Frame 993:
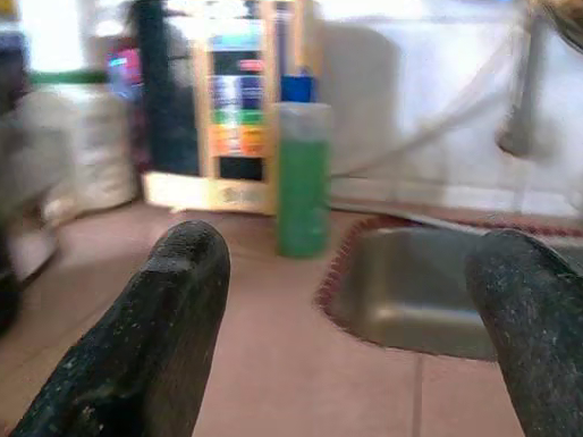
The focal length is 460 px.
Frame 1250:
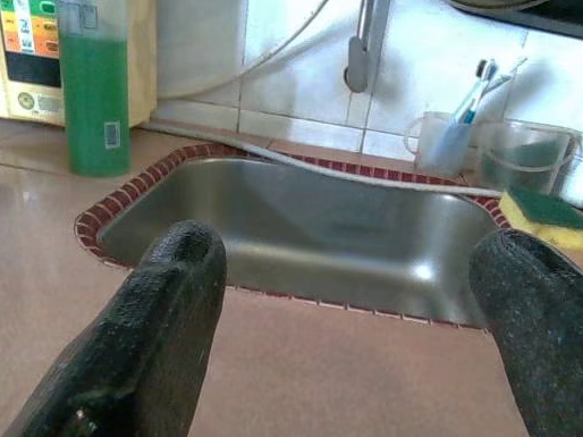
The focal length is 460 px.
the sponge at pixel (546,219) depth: 0.457 m.
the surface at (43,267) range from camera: 0.316 m.
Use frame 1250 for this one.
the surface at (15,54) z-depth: 0.506 m.
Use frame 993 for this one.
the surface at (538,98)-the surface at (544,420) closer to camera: The surface at (544,420).
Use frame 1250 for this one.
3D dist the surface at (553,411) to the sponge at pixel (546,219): 0.445 m.
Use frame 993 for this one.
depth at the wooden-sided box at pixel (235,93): 0.558 m.
